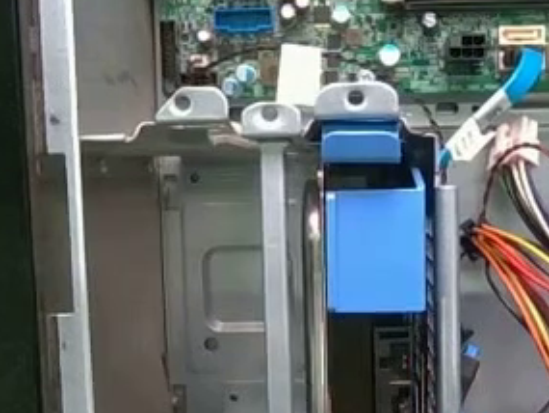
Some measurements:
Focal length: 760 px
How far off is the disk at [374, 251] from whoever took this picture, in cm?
16.1 centimetres

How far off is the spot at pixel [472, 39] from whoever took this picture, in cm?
28.5 centimetres

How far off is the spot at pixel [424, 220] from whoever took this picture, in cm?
16.1 centimetres

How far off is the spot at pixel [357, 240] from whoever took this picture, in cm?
16.1 centimetres

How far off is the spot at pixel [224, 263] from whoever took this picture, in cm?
32.4 centimetres

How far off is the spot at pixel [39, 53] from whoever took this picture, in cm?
15.5 centimetres

